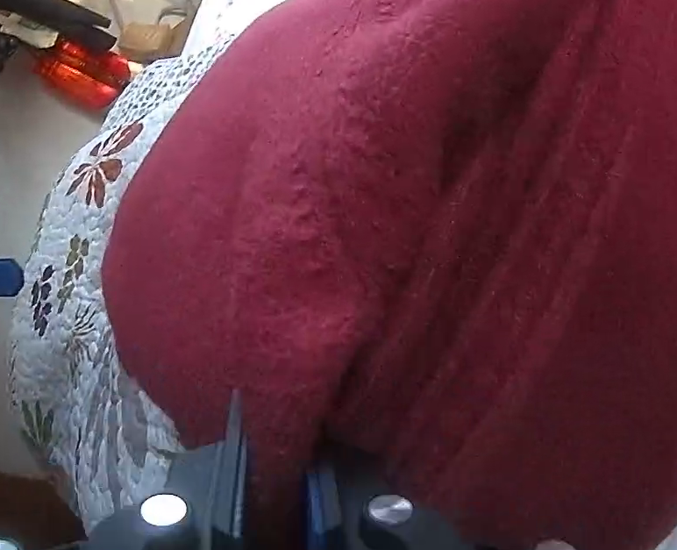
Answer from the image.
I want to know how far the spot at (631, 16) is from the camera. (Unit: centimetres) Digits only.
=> 10.2
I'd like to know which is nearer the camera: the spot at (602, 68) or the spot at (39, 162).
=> spot at (602, 68)
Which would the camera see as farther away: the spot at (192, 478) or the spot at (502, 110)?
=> spot at (502, 110)
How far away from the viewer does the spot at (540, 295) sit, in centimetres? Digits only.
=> 10.6
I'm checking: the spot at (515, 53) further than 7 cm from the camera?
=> Yep.
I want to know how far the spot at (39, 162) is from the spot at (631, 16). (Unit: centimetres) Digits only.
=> 279.8
